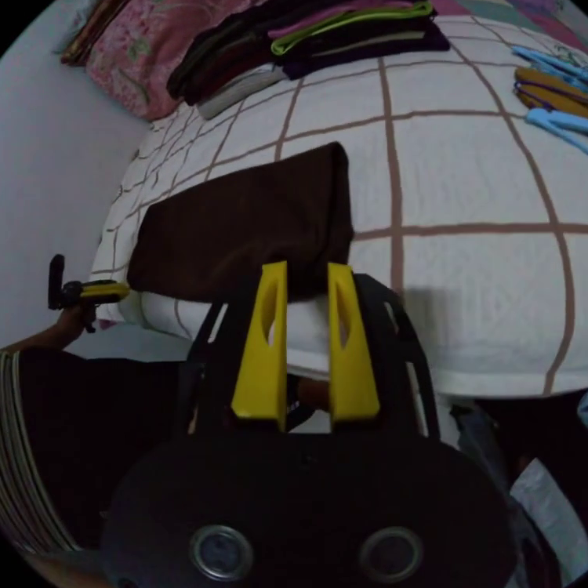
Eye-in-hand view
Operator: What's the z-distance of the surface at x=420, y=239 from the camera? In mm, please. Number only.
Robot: 267
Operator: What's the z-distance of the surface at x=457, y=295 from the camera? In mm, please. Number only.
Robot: 228
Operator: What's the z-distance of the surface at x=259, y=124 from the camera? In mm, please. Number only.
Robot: 542
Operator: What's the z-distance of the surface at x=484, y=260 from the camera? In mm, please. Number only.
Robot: 214
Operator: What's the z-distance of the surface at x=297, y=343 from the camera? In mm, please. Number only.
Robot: 376
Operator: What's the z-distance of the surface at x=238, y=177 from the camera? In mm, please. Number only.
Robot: 472
